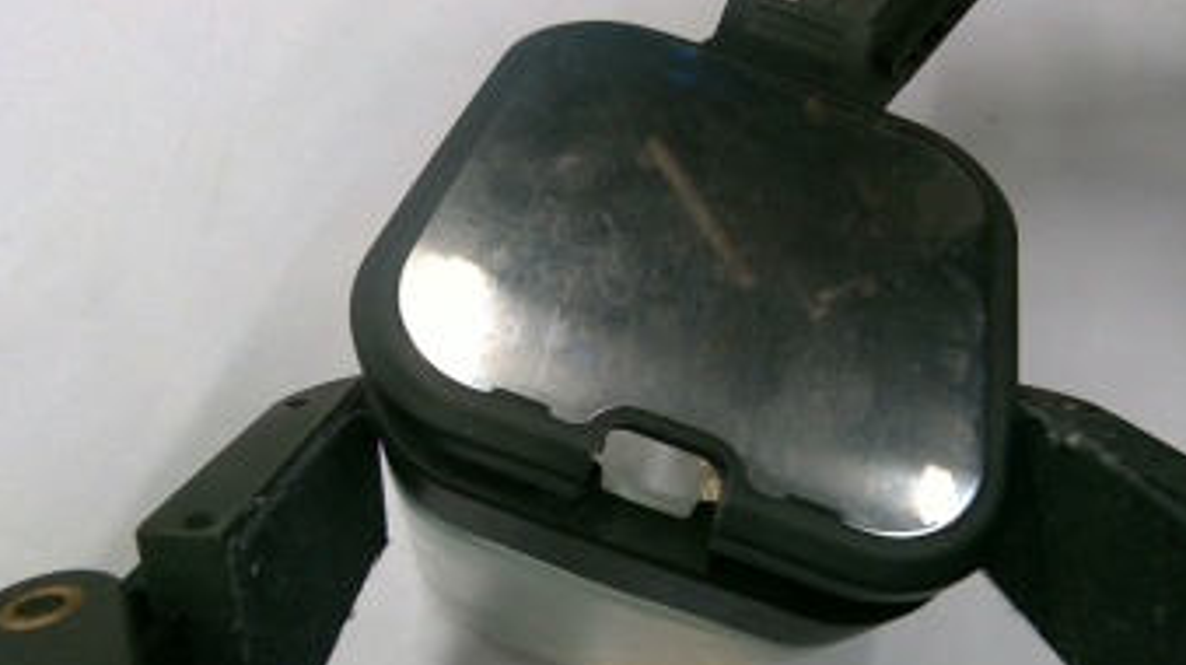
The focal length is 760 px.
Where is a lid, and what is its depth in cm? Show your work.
Location: (694, 257)
Endpoints: (416, 192), (1005, 403)
Span in the image = sqrt((1005 - 416)^2 + (403 - 192)^2) = 626 px
True span ≈ 6.7 cm
Depth = focal length * true span / span in the image = 760 * 6.7 / 626 = 8.1 cm
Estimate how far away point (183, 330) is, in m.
0.17
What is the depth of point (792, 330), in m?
0.08
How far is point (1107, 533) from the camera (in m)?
0.08
